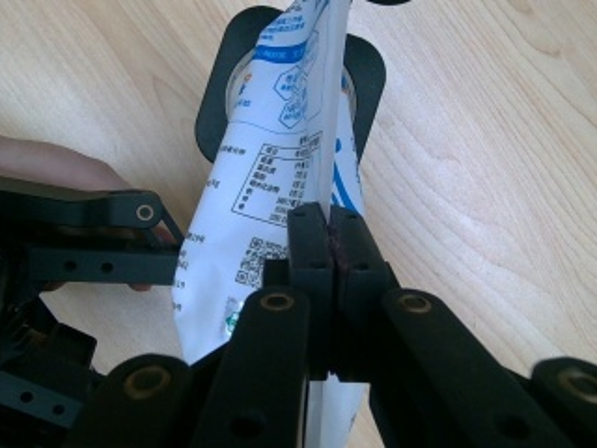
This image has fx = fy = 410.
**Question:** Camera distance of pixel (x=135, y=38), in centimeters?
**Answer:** 24.9 centimetres

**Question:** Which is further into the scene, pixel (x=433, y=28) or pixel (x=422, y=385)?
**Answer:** pixel (x=433, y=28)

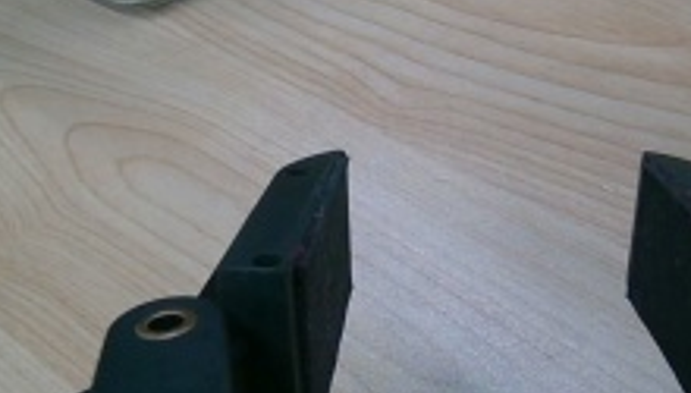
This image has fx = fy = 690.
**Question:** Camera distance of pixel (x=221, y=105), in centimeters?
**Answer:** 19.3 centimetres

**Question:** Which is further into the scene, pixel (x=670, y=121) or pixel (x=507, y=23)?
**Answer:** pixel (x=507, y=23)

